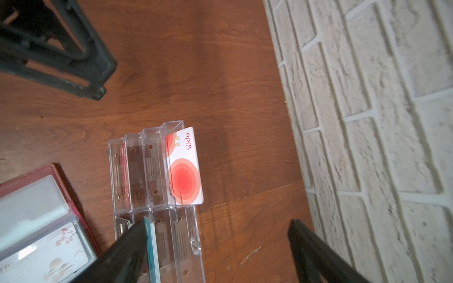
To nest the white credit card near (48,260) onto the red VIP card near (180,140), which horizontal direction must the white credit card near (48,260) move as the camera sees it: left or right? Right.
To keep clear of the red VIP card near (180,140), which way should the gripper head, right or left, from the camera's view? Right.
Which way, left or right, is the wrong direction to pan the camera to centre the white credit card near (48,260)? Right.
